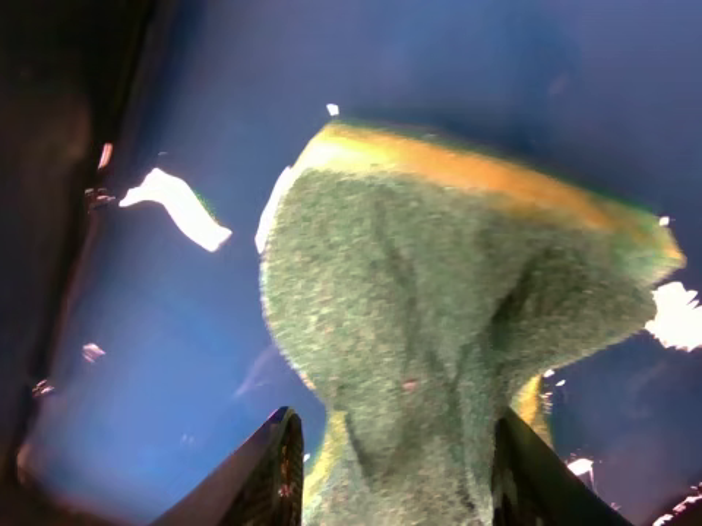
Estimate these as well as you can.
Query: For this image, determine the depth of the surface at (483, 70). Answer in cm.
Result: 9 cm
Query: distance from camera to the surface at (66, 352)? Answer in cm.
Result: 14 cm
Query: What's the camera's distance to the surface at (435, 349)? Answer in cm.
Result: 8 cm
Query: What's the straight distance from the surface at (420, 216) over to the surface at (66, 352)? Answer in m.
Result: 0.12 m
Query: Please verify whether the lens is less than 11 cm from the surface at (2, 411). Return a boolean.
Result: false
